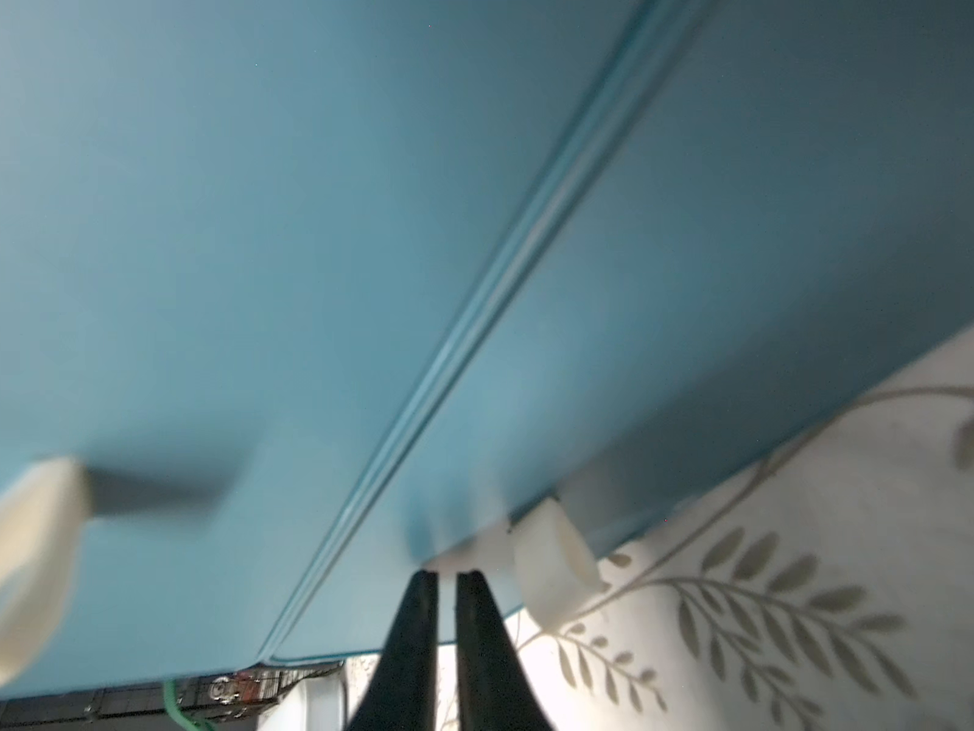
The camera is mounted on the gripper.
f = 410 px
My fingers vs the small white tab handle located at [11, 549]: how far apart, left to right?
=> Left by 4.6 cm.
